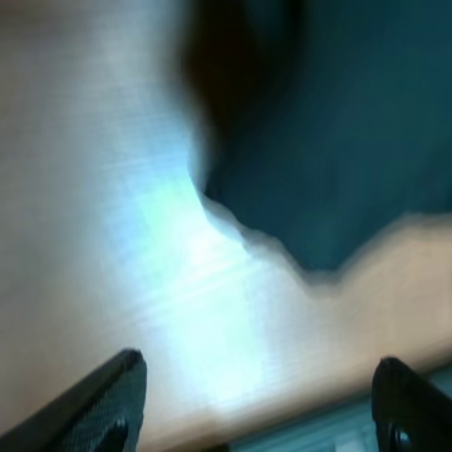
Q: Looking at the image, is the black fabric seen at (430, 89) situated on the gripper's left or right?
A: right
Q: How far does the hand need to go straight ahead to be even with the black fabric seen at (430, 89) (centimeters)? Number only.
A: 12.0
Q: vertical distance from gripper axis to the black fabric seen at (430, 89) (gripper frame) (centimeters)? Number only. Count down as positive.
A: -4.7
